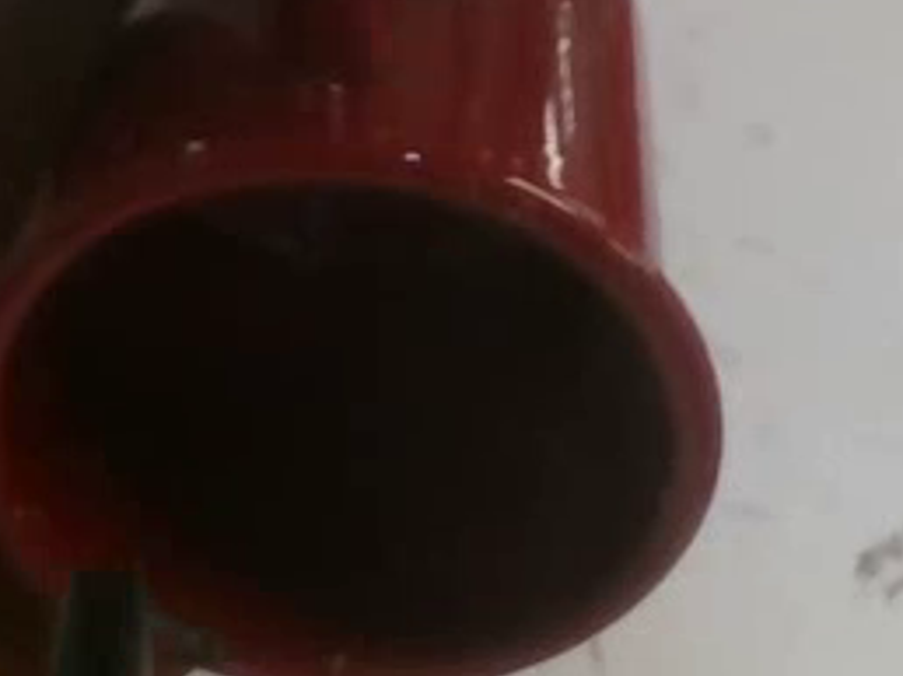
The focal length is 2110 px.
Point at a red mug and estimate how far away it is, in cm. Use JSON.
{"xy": [334, 355], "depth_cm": 34.3}
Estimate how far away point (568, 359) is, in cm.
31.6
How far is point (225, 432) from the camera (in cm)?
33.0
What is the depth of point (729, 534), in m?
0.418
